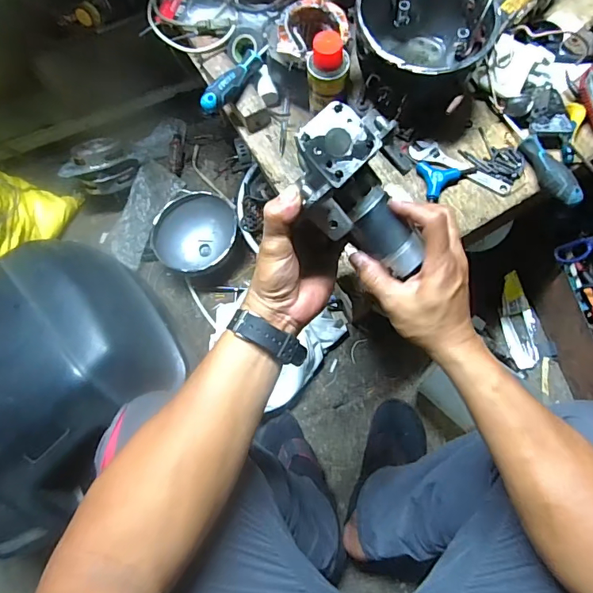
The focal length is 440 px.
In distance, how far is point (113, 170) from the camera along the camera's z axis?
910 millimetres

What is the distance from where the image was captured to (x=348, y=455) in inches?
32.77

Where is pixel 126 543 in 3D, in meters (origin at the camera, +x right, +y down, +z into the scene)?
(-0.122, 0.177, 0.339)

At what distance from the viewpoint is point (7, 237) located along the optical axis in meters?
0.846

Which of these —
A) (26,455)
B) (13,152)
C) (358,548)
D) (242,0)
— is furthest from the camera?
(13,152)

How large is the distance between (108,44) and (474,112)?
728 mm

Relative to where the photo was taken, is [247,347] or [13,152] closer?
[247,347]

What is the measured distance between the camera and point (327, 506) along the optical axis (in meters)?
0.707

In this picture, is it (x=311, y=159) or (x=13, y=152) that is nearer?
(x=311, y=159)

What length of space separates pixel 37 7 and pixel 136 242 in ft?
1.466

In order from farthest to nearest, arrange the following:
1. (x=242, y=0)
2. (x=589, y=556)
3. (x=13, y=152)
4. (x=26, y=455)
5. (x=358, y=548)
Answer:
1. (x=13, y=152)
2. (x=358, y=548)
3. (x=242, y=0)
4. (x=26, y=455)
5. (x=589, y=556)

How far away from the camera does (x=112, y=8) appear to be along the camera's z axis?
2.628 feet

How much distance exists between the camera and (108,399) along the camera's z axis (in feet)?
1.978

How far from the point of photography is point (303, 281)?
41.8 cm

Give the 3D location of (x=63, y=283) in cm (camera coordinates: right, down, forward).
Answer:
(-33.4, -2.2, 64.3)

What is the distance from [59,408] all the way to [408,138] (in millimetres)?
593

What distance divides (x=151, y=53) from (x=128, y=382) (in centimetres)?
71.0

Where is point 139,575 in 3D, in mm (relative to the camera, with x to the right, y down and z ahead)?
(-110, 195, 333)

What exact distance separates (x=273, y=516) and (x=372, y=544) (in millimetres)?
275

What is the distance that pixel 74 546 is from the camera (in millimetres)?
337

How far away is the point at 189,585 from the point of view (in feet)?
1.387

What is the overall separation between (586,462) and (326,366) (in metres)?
0.535

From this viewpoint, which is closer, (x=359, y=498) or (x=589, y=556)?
(x=589, y=556)
